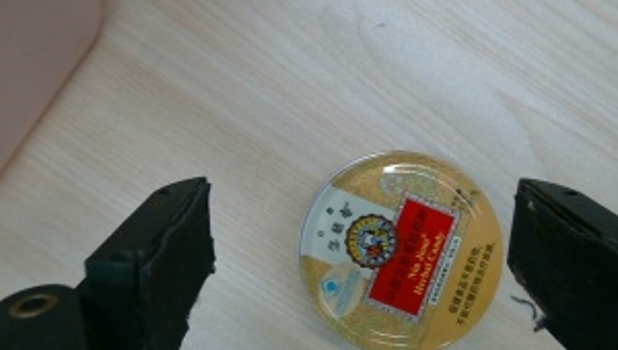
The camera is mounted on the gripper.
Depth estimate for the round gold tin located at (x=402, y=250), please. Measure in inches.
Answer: around 5.9 in
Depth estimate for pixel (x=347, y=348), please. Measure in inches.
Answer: around 6.8 in
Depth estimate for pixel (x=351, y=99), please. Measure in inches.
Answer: around 6.9 in
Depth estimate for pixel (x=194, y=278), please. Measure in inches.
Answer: around 3.4 in
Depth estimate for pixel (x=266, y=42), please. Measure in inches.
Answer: around 6.9 in
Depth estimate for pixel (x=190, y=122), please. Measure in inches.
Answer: around 6.9 in
